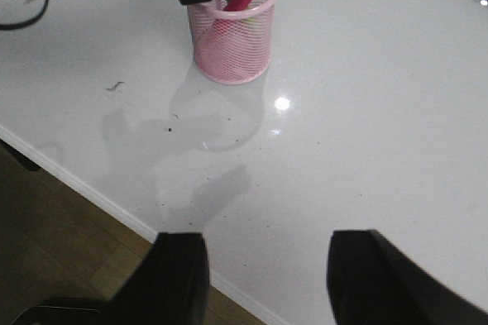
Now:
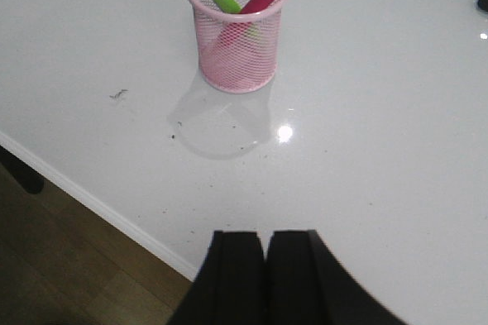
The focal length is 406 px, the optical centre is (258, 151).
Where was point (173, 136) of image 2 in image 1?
[169, 129]
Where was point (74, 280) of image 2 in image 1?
[77, 255]
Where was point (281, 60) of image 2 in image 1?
[275, 50]
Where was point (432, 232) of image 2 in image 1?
[419, 222]
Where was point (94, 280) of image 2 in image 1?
[96, 254]
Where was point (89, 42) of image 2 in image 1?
[83, 32]
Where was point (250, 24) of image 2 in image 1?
[243, 20]
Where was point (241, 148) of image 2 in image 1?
[236, 140]
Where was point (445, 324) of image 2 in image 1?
hidden
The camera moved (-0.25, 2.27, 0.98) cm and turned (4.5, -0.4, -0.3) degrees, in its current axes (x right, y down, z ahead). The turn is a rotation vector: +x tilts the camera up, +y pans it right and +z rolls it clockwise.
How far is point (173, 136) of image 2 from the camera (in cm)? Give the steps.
In image 1: (169, 129)
Lens distortion: small
Corrected for the turn = (169, 129) rotated by (-4.5, 0.4, 0.3) degrees = (172, 160)
Shift in y = 160 - 136 = 24 px
Pixels from centre = 160 - 151 = 9 px
Depth = (focal length × move down - pixels from centre × move ahead) / shift = (406 × 2.27 - 9 × 0.98) / 24 = (921.62 - 8.82) / 24 = 912.8 / 24 = 38.0 cm
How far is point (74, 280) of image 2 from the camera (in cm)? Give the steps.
In image 1: (77, 255)
Lens distortion: small
Corrected for the turn = (77, 255) rotated by (-4.5, 0.4, 0.3) degrees = (76, 288)
Shift in y = 288 - 280 = 8 px, too small to triangulate
Depth ≈ 101.0 cm
